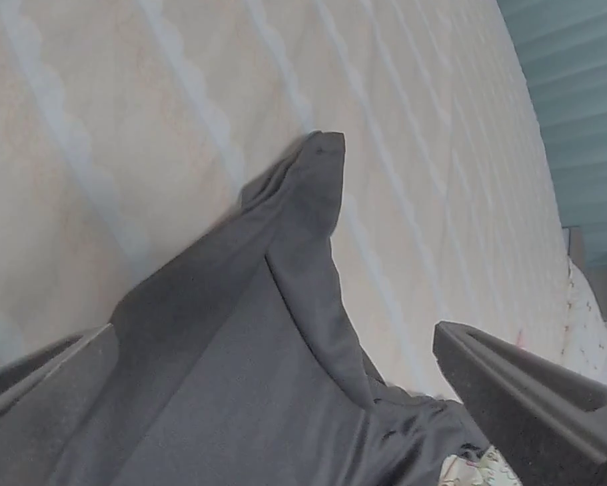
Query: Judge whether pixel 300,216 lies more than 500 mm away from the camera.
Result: No.
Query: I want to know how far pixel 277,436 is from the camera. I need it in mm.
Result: 224 mm.
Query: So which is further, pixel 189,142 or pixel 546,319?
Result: Pixel 546,319.
